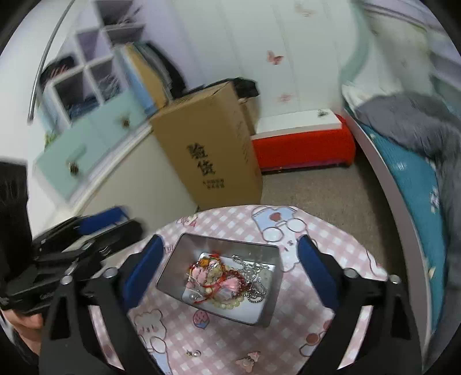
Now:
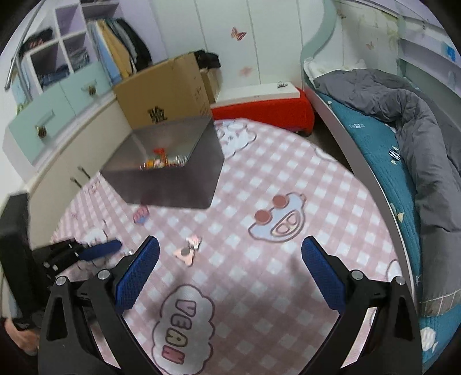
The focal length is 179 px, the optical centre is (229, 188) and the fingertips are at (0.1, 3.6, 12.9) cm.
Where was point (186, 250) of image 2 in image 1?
[247, 361]
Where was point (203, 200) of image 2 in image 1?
[263, 320]
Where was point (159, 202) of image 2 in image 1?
[220, 315]
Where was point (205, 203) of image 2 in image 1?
[265, 323]
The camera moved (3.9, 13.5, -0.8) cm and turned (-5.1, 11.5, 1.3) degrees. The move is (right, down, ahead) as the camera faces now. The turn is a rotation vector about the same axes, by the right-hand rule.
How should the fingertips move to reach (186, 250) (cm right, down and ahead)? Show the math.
Match in image 1: (247, 361)
Lens distortion: too large to triangulate
Depth ~ 16.5 cm
Right of the camera ~ -4.3 cm
Down from the camera ~ 6.1 cm
From the fingertips = (right, down, depth) - fingertips = (-4.3, 6.1, 16.5) - (0.1, 3.6, 12.9) = (-4.4, 2.5, 3.6) cm
Between the fingers? no
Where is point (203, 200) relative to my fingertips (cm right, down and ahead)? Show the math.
Match in image 1: (263, 320)
Lens distortion: too large to triangulate
Depth ~ 19.0 cm
Right of the camera = (x - centre x) * depth / focal length = (203 - 229) * 19.0 / 179 = -2.8 cm
Down from the camera = (y - centre y) * depth / focal length = (200 - 188) * 19.0 / 179 = 1.3 cm
From the fingertips = (right, down, depth) - fingertips = (-2.8, 1.3, 19.0) - (0.1, 3.6, 12.9) = (-2.9, -2.3, 6.1) cm
Between the fingers? no
